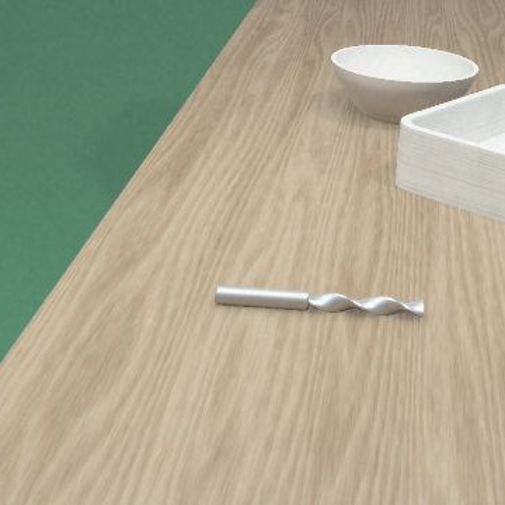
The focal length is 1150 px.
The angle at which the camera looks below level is 24 degrees.
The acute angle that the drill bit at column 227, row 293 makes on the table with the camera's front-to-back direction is 86 degrees.
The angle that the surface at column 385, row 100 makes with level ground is 57 degrees.
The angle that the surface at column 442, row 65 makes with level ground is 66 degrees.
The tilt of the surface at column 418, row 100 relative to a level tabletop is 59 degrees.
